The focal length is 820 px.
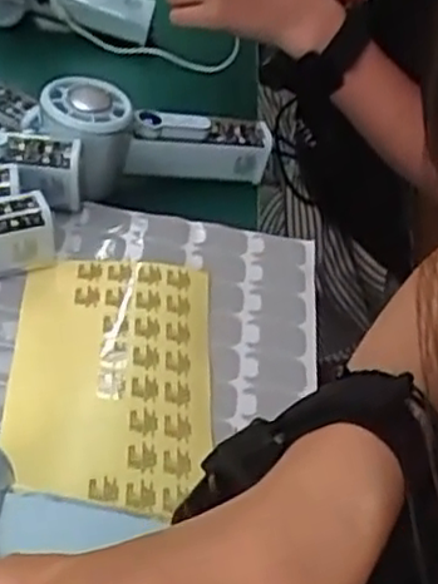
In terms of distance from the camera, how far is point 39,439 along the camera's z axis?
37.2 cm

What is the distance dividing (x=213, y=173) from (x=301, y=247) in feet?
0.290

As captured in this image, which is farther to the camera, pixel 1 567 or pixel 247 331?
pixel 247 331

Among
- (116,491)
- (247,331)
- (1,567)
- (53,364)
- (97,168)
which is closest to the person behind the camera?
(1,567)

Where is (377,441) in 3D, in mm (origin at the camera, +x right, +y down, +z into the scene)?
(49, 47, 254)

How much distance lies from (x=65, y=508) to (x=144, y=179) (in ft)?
0.947

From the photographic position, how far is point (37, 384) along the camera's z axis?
398mm

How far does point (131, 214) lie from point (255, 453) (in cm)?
27.2

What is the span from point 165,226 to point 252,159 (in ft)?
0.299

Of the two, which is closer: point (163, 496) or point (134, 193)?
point (163, 496)

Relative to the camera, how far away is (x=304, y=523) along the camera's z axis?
226mm

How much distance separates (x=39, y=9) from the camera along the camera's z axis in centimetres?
69.8

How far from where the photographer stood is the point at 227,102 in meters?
0.728

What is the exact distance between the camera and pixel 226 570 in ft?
0.698

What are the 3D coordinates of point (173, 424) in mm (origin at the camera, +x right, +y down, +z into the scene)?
(-22, 65, 399)

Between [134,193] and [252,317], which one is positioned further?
[134,193]

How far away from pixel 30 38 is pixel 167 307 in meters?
0.346

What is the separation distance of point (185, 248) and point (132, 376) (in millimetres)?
125

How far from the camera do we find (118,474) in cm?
36.8

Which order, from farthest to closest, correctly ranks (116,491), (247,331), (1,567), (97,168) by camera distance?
(97,168), (247,331), (116,491), (1,567)

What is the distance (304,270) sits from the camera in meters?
0.521

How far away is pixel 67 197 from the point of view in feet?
1.663

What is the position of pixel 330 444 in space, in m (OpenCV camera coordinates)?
(0.036, 0.049, 0.259)
